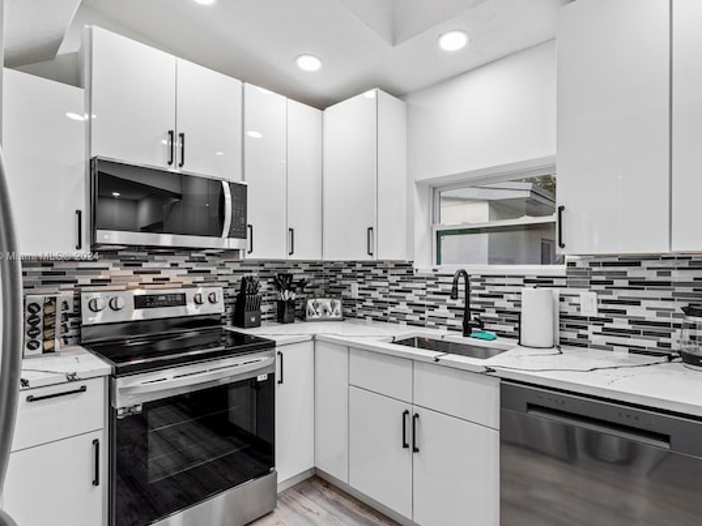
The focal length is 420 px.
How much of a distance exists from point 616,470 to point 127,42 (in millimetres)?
2667

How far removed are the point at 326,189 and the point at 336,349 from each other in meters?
1.11

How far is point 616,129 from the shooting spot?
5.37 feet

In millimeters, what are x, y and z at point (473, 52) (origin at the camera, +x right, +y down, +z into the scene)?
(657, -1127, 2225)

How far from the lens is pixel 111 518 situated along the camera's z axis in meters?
1.66

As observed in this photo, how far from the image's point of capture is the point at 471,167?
2429mm

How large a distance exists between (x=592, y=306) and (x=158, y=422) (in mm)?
2041

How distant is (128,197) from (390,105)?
5.33 ft

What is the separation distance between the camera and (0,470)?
0.62 metres

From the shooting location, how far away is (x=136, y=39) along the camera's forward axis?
2252 mm

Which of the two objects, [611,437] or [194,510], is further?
[194,510]

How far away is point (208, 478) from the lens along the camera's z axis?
1.94 meters

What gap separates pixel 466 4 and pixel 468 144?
767 millimetres

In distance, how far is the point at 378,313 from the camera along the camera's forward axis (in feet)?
9.69

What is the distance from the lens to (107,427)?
1661 mm

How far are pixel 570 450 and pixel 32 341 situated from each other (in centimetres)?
215

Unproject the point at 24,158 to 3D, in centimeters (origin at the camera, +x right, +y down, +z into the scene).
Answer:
(-136, -44, 174)

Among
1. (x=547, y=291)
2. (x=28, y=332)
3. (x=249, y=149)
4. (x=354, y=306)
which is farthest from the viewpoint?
(x=354, y=306)

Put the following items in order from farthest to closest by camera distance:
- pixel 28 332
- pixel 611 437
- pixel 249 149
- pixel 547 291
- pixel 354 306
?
pixel 354 306 > pixel 249 149 > pixel 547 291 > pixel 28 332 > pixel 611 437

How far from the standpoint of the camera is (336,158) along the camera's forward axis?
279 cm

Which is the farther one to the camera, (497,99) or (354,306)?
(354,306)

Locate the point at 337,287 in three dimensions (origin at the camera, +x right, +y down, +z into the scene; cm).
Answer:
(-10, 19, 325)

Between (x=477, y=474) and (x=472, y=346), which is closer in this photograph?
(x=477, y=474)
